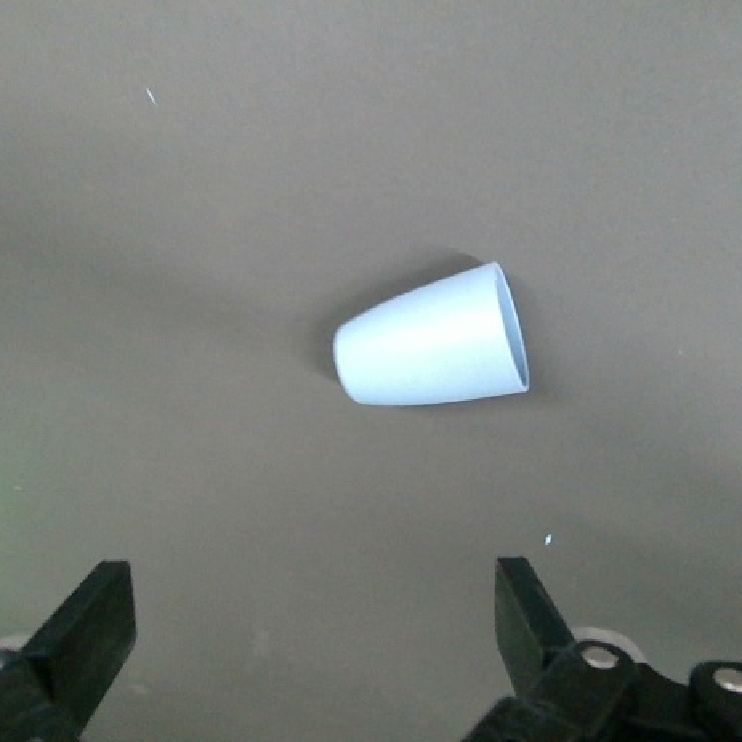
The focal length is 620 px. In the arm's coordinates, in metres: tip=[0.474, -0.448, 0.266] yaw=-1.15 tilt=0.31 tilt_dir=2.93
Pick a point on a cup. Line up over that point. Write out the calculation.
Cup: at (441, 342)
Where the gripper would land: (404, 352)
Error right in the picture ~ 0.021 m
Error up in the picture ~ 0.008 m
Picture right, in the arm's axes = (cos(yaw), sin(yaw)) = (cos(-1.15), sin(-1.15)) = (0.408, -0.913)
Picture up, in the arm's axes = (-sin(yaw), cos(yaw)) = (0.913, 0.408)
Move = error right * picture right + error up * picture up = 0.021 * (0.408, -0.913) + 0.008 * (0.913, 0.408) = (0.016, -0.016) m
Goal = tip + move = (0.474, -0.448) + (0.016, -0.016) = (0.490, -0.464) m
Length of the move = sqrt(0.016**2 + (-0.016)**2) = 0.023 m
Lined up already (within 0.02 m)? 0.023 >= 0.02, so no
